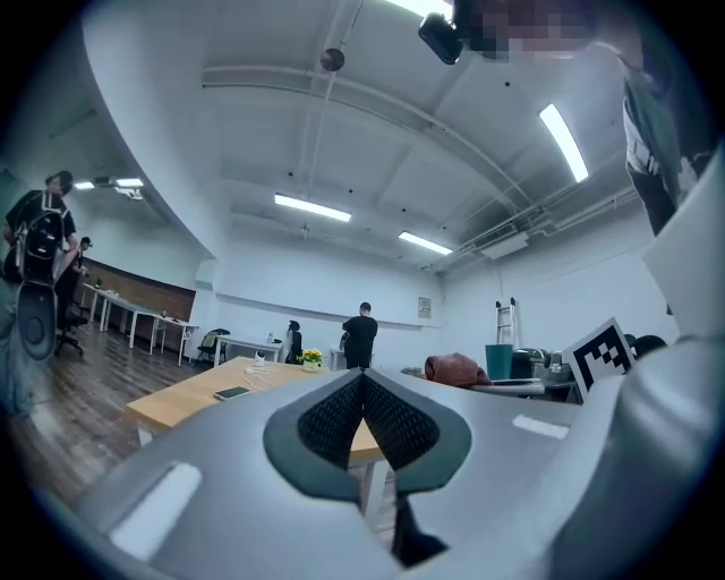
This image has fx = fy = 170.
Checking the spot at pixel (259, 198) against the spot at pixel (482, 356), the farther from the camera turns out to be the spot at pixel (482, 356).
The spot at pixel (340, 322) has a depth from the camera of 3.65 m.
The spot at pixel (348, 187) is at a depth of 2.64 m.
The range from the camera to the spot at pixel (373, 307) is 3.91 m.
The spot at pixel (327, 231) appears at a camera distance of 3.48 m.
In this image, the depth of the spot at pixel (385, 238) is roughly 3.76 m.
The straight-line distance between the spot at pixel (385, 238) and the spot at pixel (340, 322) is 2.13 m.
